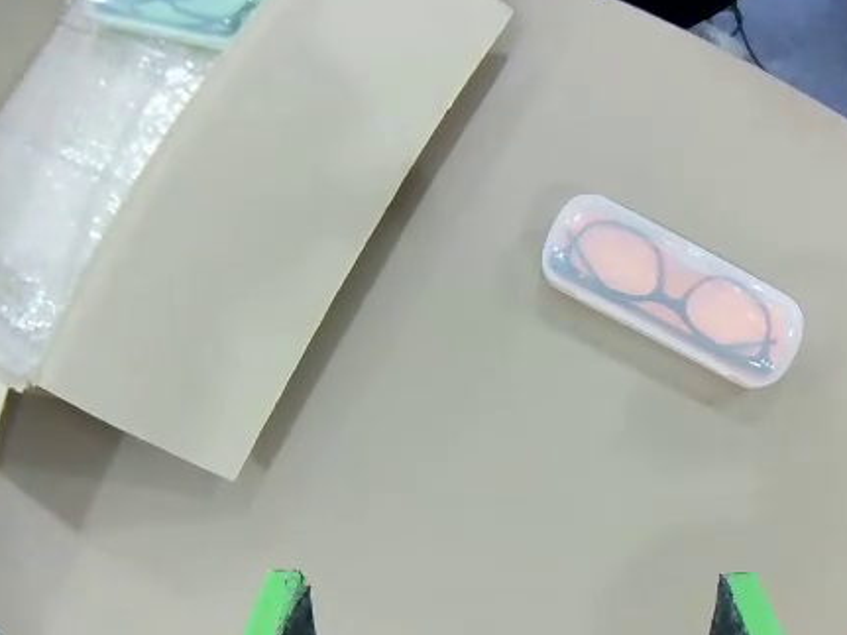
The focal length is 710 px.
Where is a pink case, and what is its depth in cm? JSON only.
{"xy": [675, 289], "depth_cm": 42.2}
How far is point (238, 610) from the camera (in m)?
0.397
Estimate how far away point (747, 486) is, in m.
0.418
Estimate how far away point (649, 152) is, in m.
0.435
